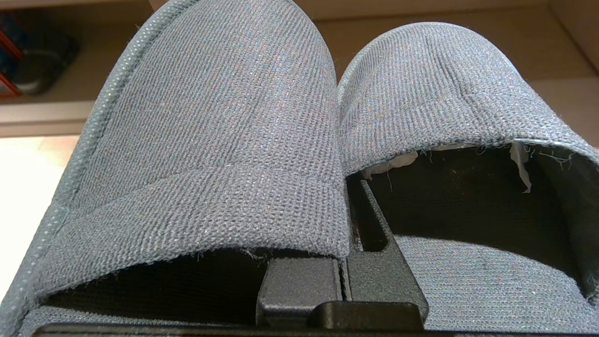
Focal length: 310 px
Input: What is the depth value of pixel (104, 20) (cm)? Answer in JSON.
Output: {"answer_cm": 114.7}
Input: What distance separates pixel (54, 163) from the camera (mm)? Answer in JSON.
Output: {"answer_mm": 922}
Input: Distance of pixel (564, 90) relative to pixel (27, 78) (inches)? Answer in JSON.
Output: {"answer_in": 64.4}
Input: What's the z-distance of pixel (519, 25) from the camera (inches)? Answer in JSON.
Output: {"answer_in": 42.3}
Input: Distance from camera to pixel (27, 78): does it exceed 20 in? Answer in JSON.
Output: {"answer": true}
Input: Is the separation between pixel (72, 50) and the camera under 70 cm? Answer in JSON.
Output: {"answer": false}
